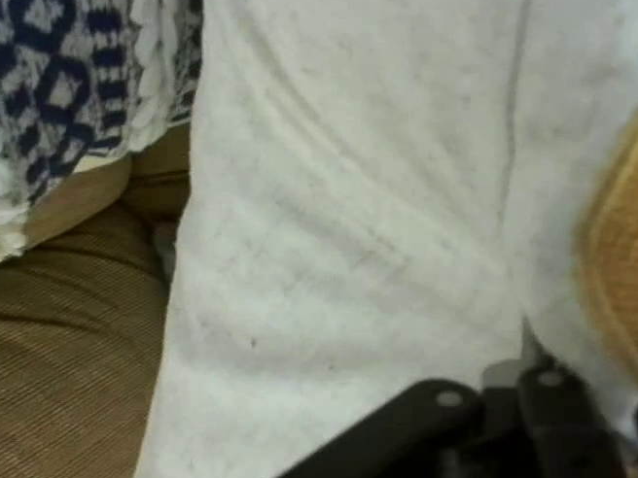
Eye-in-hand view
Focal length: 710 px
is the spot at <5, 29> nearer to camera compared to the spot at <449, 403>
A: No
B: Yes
A

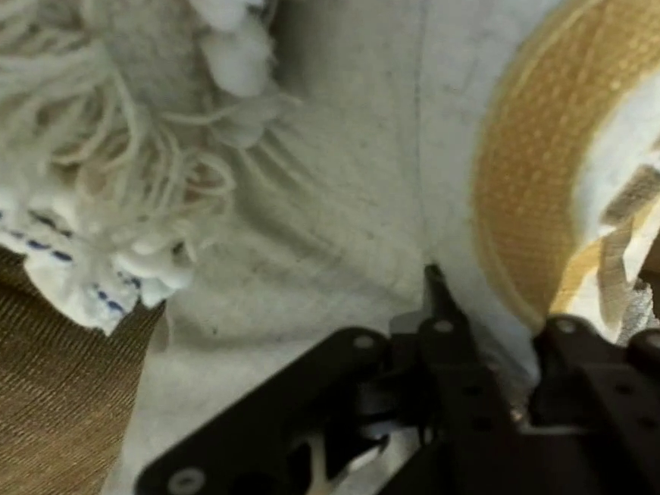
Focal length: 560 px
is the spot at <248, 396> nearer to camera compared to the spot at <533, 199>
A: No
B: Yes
B

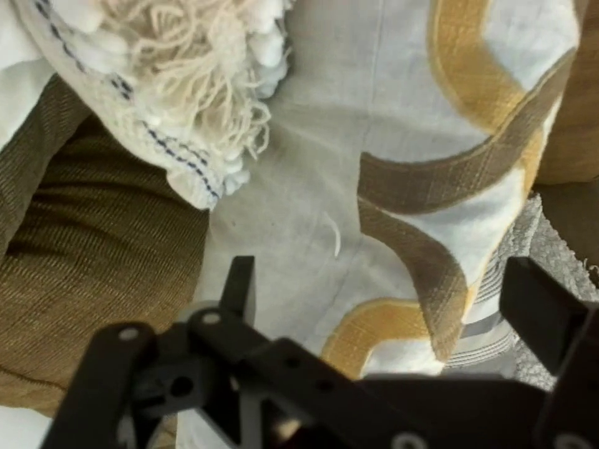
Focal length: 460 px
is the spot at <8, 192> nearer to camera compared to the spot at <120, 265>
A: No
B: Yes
B

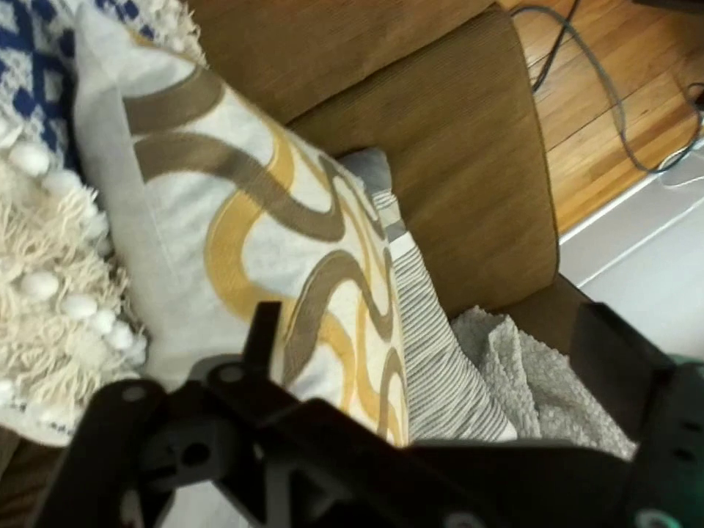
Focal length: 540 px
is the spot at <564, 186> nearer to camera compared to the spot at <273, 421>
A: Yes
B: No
B

